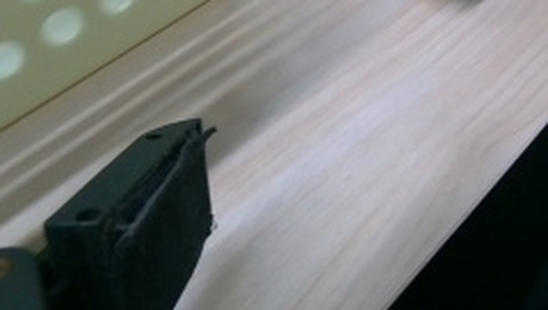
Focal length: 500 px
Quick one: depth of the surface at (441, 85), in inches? It's roughly 5.6in from the lens.
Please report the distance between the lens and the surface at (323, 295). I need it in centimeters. About 11.6cm.
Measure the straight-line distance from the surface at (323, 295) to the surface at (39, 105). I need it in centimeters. About 8.9cm.
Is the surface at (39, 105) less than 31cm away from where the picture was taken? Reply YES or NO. YES.
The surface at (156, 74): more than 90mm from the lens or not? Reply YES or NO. YES.
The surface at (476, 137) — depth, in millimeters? Its depth is about 133mm.
